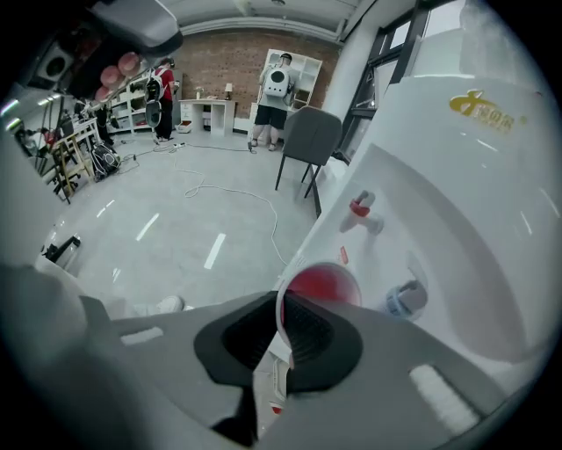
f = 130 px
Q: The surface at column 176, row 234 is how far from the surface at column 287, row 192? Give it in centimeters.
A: 108.0 cm
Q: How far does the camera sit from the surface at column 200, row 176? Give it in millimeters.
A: 1244 mm
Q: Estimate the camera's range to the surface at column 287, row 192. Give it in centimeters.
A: 139.3 cm
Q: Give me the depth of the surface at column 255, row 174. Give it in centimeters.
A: 150.0 cm
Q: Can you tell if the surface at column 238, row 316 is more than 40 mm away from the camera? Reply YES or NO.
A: YES
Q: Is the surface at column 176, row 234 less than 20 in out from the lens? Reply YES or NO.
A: NO
